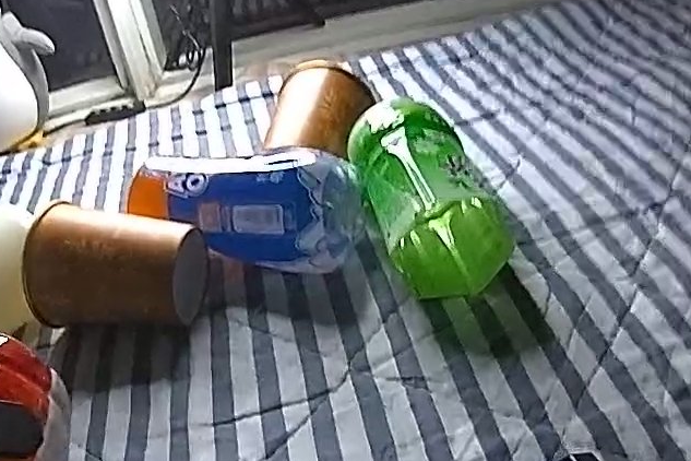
Prompt: With the photo rotated by one half turn, is the brown paper cup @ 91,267 to the left or right of the green bottle @ 449,241?
Response: right

Prompt: If a robot misplaced the brown paper cup onto the green bottle @ 449,241's location, which direction in the image fixes it, right or left?
Response: left

